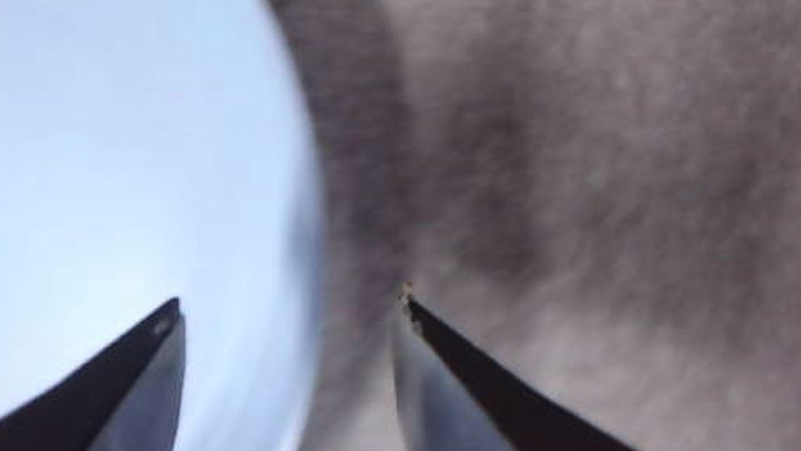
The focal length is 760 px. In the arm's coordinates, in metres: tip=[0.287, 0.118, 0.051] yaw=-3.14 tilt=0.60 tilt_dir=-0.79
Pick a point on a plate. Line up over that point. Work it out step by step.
Plate: at (29, 127)
Going straight down, the gripper lands at: (375, 321)
Gap right in the picture ≈ -0.088 m
Gap up in the picture ≈ 0.043 m
Picture right, in the arm's axes = (cos(yaw), sin(yaw)) = (cos(-3.14), sin(-3.14)) = (-1.000, -0.002)
Picture up, in the arm's axes = (-sin(yaw), cos(yaw)) = (0.002, -1.000)
Move = gap right * picture right + gap up * picture up = -0.088 * (-1.000, -0.002) + 0.043 * (0.002, -1.000) = (0.088, -0.043) m
Target = tip + move = (0.287, 0.118) + (0.088, -0.043) = (0.375, 0.075) m
Distance to move = sqrt(0.088^2 + (-0.043)^2) = 0.098 m
Lined up to begin with (within 0.02 m)? 0.098 >= 0.02, so no
